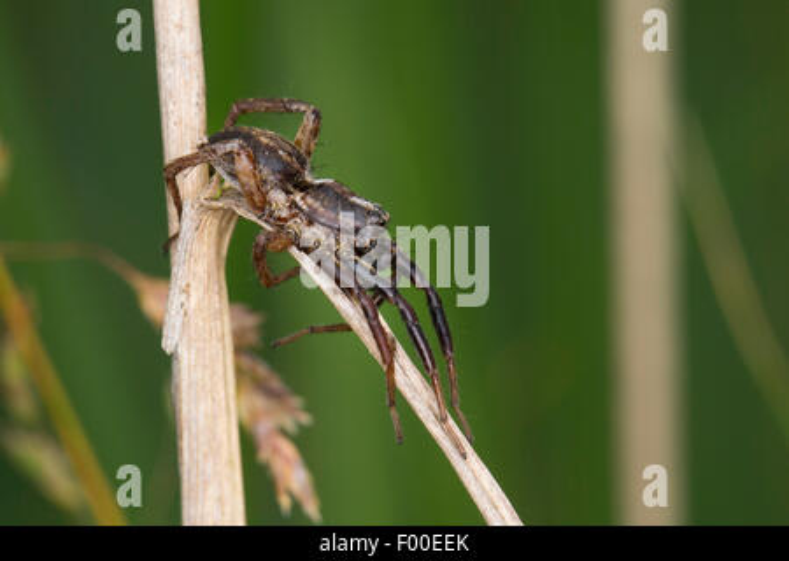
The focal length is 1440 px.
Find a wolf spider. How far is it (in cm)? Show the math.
Pixel: (316, 218)
Endpoints: (225, 120), (470, 439)
Span in the image = sqrt((470 - 225)**2 + (439 - 120)**2) = 402 px
Actual span ~ 2.0 cm
Distance = focal length * actual span / span in the image = 1440 * 2.0 / 402 = 7.2 cm
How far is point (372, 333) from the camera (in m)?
0.06
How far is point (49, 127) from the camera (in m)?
0.08
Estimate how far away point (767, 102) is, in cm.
8.2
